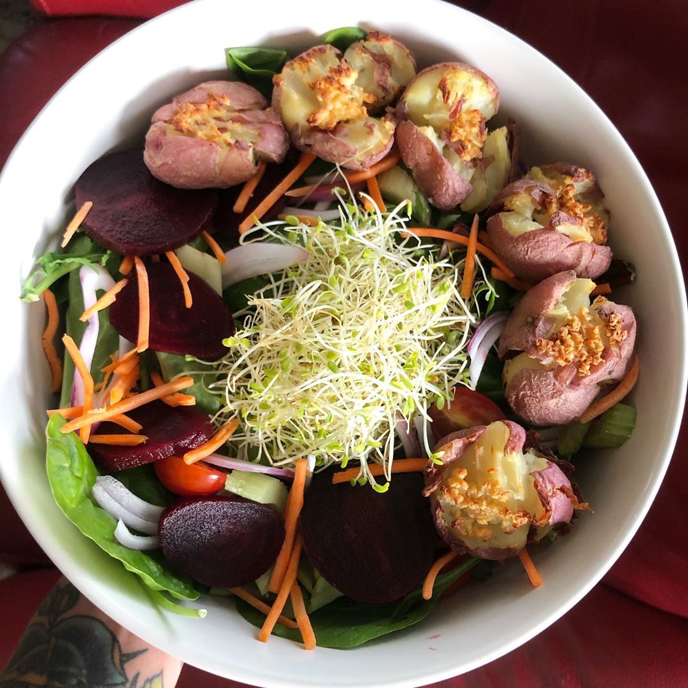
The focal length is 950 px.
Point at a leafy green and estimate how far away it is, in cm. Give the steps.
Location: (364, 617)
Edges: (255, 625), (478, 561)
Span in the image = sqrt((478 - 255)^2 + (625 - 561)^2) = 232 px
Physical span: about 8.7 cm
Depth = focal length * physical span / span in the image = 950 * 8.7 / 232 = 35.6 cm
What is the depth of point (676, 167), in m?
0.397
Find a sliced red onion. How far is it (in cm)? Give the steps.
Location: (92, 326)
Edges: (77, 404), (97, 265)
Span in the image = sqrt((97 - 77)^2 + (404 - 265)^2) = 140 px
Physical span: about 5.2 cm
Depth = focal length * physical span / span in the image = 950 * 5.2 / 140 = 35.3 cm
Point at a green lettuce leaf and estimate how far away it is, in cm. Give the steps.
Location: (95, 518)
Edges: (45, 432), (187, 613)
Span in the image = sqrt((187 - 45)^2 + (613 - 432)^2) = 230 px
Physical span: about 8.0 cm
Depth = focal length * physical span / span in the image = 950 * 8.0 / 230 = 33.0 cm
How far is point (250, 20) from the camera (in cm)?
34.4
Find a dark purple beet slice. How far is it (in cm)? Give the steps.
Location: (140, 207)
Edges: (76, 186), (204, 226)
Span in the image = sqrt((204 - 76)^2 + (226 - 186)^2) = 134 px
Physical span: about 5.0 cm
Depth = focal length * physical span / span in the image = 950 * 5.0 / 134 = 35.4 cm
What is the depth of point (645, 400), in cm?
34.2
